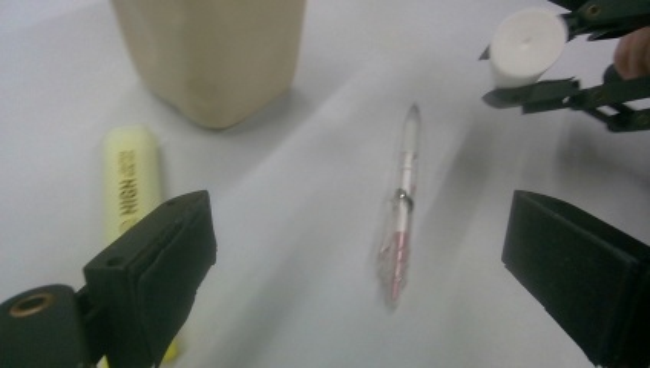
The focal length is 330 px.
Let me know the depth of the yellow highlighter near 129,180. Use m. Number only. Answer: 0.159
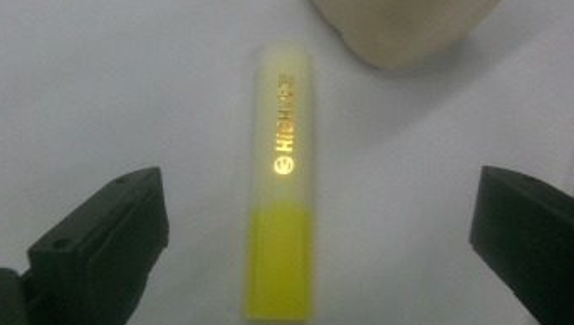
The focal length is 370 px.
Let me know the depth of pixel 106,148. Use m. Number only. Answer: 0.152
